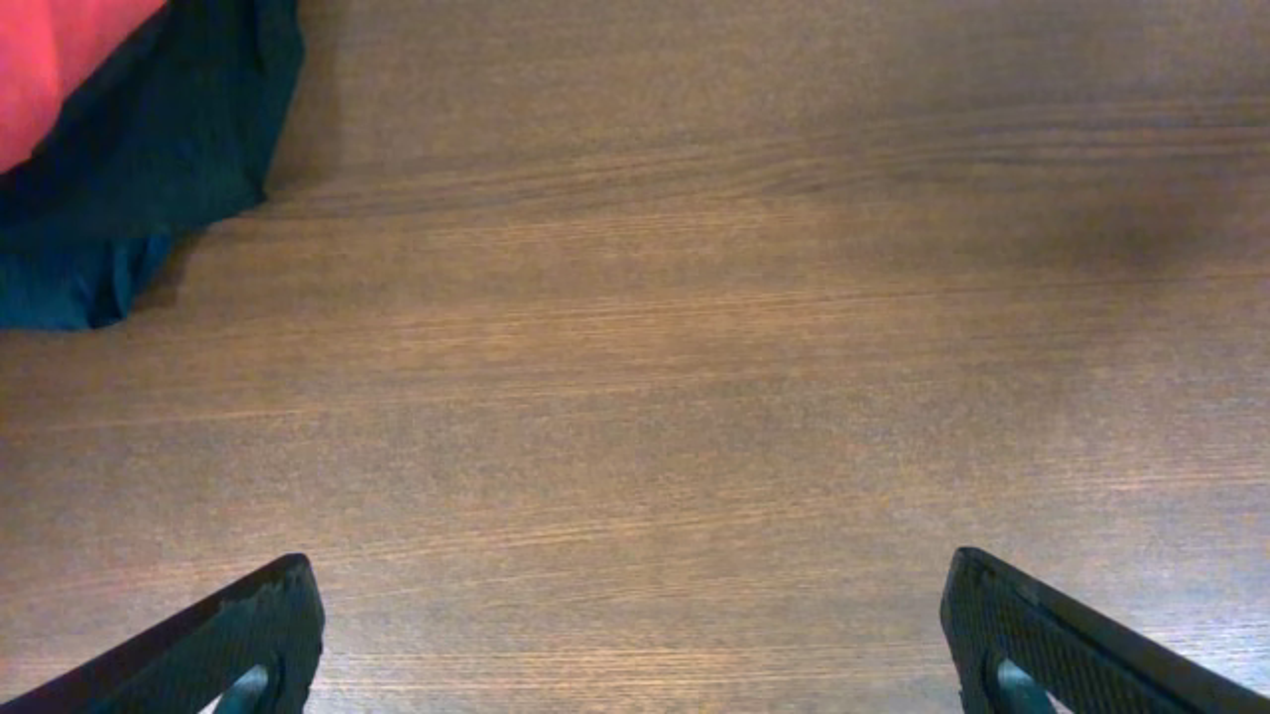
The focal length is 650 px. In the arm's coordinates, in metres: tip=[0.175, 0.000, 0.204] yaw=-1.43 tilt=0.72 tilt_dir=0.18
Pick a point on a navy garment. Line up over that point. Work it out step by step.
Navy garment: pixel (147, 167)
Going straight down, the gripper lands at: (651, 550)
Offset right in the picture ≈ -0.250 m
Offset up in the picture ≈ 0.179 m
Picture right, in the arm's axes = (cos(yaw), sin(yaw)) = (cos(-1.43), sin(-1.43)) = (0.140, -0.990)
Picture up, in the arm's axes = (-sin(yaw), cos(yaw)) = (0.990, 0.140)
Move = offset right · picture right + offset up · picture up = -0.250 · (0.140, -0.990) + 0.179 · (0.990, 0.140) = (0.142, 0.273) m
Goal = tip + move = (0.175, 0.000) + (0.142, 0.273) = (0.317, 0.273) m
Distance to move = √(0.142² + 0.273²) = 0.308 m
Already lined up (within 0.02 m)? 0.308 ≥ 0.02, so no
